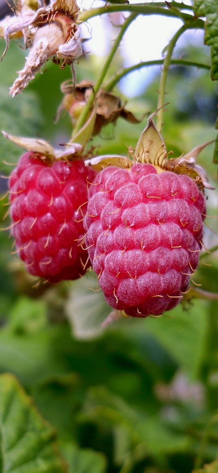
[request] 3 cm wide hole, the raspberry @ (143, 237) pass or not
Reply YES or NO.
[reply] YES
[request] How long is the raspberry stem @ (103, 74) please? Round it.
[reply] 2 cm
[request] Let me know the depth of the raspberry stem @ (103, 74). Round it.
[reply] 12 cm
